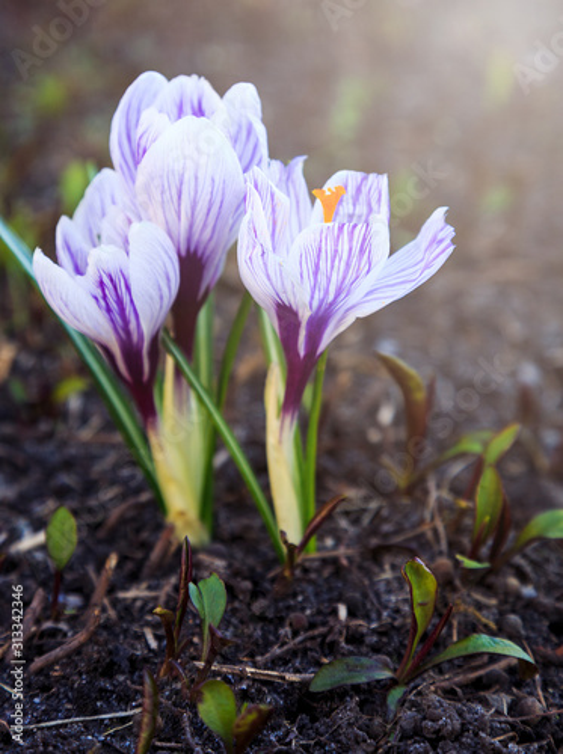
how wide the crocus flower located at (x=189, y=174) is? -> 3.3 cm
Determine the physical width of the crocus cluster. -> 9.4 cm
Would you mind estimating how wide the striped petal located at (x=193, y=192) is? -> 2.4 cm
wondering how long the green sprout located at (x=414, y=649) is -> 4.8 cm
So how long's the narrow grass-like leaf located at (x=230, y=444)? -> 6.4 cm
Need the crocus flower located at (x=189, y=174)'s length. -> 6.4 cm
